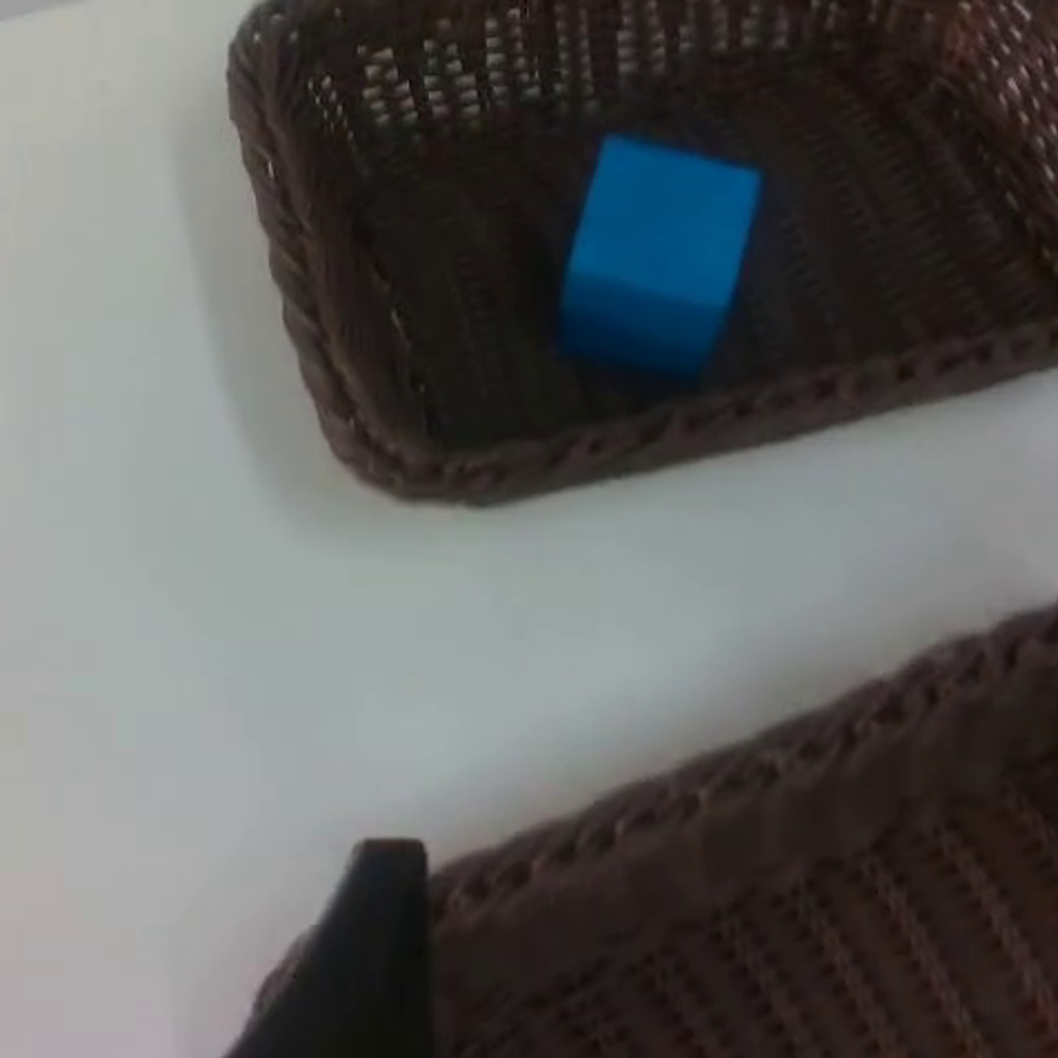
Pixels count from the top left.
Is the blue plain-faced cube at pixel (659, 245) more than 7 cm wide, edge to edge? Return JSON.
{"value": false}

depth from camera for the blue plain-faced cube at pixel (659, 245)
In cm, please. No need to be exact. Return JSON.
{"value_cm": 41}

